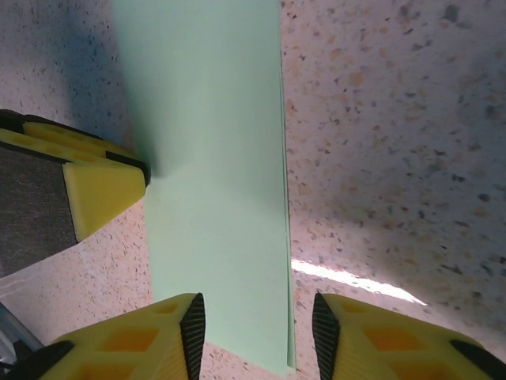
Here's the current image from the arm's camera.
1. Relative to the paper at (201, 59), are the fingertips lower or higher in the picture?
lower
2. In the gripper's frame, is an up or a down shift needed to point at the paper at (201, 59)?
up
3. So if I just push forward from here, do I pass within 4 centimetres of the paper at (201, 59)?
no
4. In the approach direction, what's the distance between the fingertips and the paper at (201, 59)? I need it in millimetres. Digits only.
73
